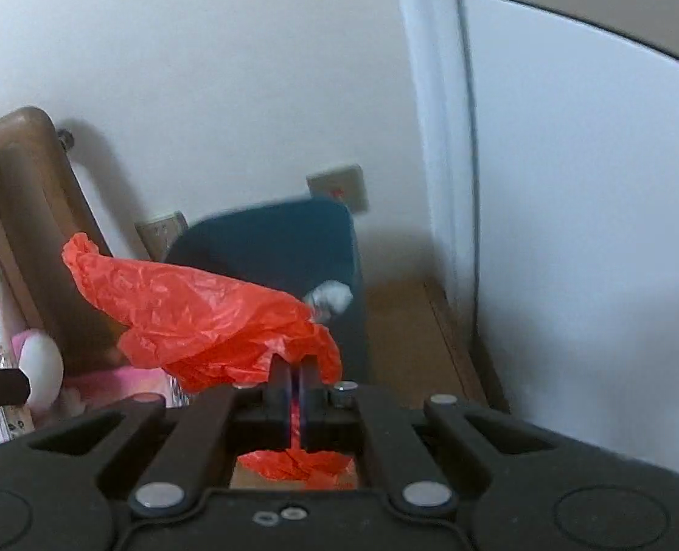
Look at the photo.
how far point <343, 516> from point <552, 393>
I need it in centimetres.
56.6 centimetres.

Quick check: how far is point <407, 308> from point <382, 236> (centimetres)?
13.2 centimetres.

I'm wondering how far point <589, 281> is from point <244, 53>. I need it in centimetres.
50.9 centimetres.

